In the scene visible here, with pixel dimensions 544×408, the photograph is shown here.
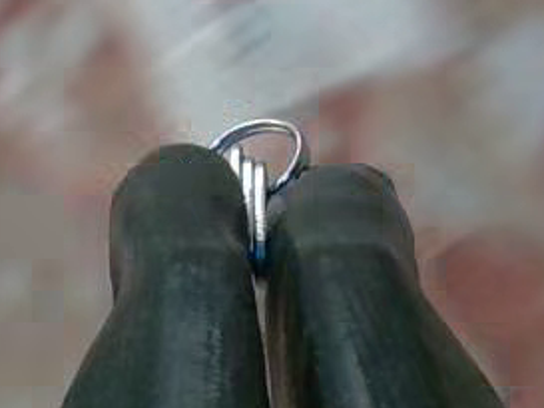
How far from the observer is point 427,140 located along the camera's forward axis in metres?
0.23

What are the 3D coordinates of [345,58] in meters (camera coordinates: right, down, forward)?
(0.021, -0.043, 0.238)

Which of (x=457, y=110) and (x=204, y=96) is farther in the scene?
(x=204, y=96)

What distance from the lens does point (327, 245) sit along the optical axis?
0.08m

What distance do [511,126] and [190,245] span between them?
0.16 metres

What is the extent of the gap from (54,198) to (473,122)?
18.4 centimetres

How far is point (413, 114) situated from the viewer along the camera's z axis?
23.4 cm

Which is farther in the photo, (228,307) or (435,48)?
(435,48)

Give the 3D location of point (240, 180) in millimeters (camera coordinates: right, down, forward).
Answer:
(-4, -3, 104)

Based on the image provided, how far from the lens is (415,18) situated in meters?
0.22

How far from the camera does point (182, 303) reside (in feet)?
0.22

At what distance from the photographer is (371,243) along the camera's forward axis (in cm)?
8.1

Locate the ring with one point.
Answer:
(264, 154)

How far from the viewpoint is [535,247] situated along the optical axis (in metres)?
0.23

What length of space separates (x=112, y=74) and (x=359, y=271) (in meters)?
0.23

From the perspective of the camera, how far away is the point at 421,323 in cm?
6.9

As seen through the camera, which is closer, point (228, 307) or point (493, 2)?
point (228, 307)

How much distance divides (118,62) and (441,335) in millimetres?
235
